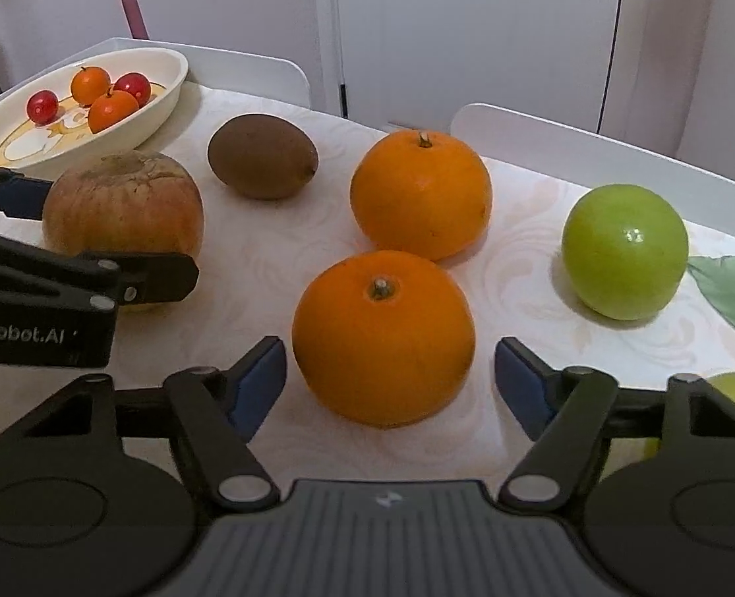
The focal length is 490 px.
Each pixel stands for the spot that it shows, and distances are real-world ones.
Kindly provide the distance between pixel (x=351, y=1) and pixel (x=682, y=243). 126.3 centimeters
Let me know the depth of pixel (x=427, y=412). 14.9 centimeters
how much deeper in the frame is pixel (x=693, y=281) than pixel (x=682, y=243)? 3.7 centimeters
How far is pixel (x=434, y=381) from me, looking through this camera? 14.0 centimeters
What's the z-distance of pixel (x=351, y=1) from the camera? 113.9 centimeters
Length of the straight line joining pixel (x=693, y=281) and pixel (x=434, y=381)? 14.0 centimeters
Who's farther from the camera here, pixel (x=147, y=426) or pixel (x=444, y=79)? pixel (x=444, y=79)
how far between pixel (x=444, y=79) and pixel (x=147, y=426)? 124.2 centimeters
